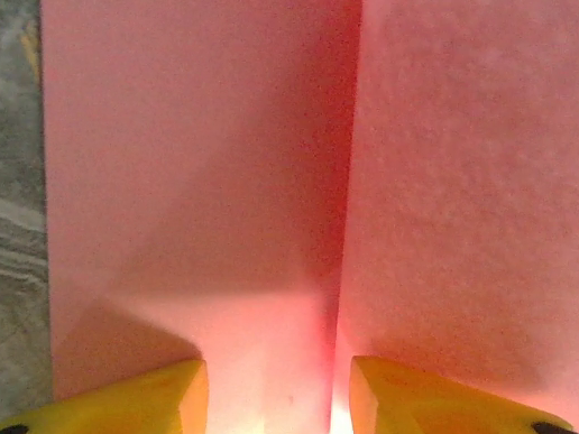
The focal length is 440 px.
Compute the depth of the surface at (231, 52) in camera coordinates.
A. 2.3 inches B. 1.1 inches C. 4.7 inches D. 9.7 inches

A

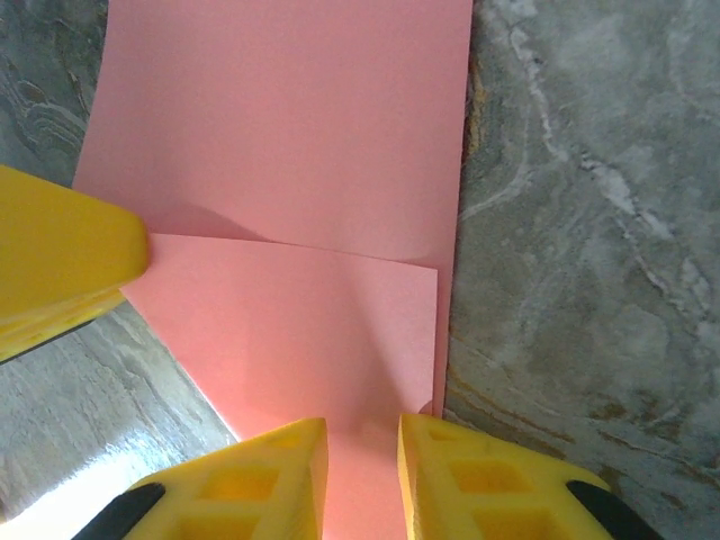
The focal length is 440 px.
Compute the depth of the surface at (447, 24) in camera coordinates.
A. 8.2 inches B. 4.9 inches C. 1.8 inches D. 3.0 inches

D

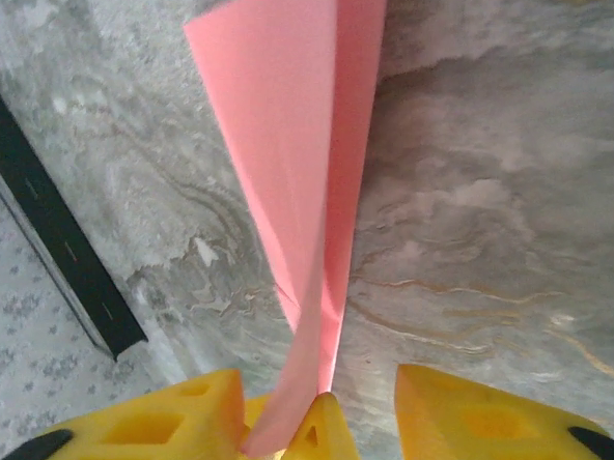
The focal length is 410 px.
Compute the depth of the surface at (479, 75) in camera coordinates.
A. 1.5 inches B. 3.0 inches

B

